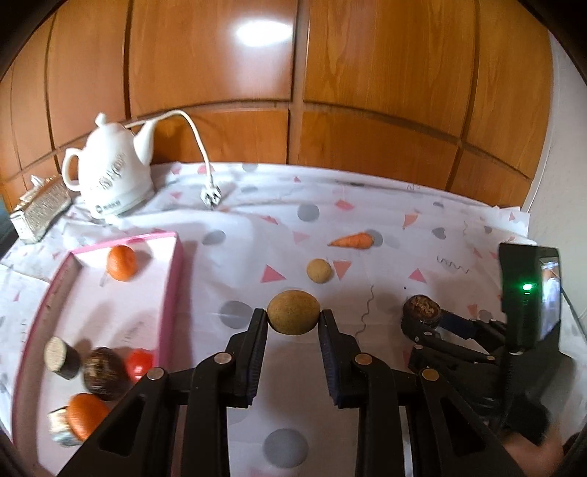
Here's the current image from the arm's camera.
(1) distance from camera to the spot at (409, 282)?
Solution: I'd say 24.8 centimetres.
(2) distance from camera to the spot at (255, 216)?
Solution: I'd say 29.9 centimetres.
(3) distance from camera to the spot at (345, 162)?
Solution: I'd say 42.4 centimetres.
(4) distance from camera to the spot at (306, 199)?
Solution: I'd say 36.0 centimetres.
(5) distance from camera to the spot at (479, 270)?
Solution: I'd say 27.2 centimetres.
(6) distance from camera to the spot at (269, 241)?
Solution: I'd say 27.5 centimetres.
